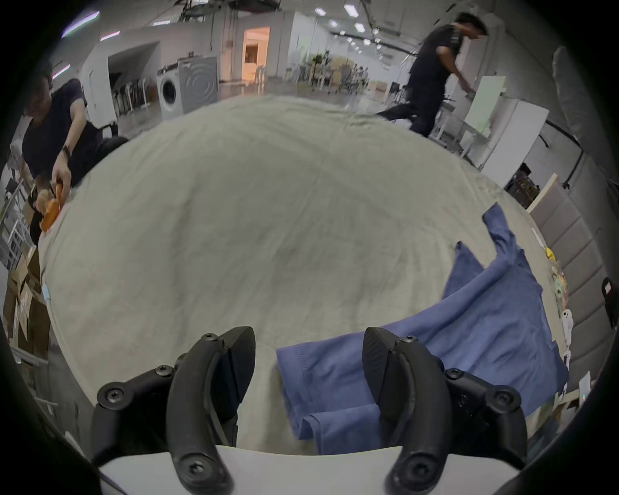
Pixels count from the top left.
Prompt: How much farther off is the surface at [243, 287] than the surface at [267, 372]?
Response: 41 millimeters

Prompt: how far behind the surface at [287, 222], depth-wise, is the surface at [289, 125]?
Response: 216 millimeters

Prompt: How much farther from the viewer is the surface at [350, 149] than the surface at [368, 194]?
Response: 103 millimeters

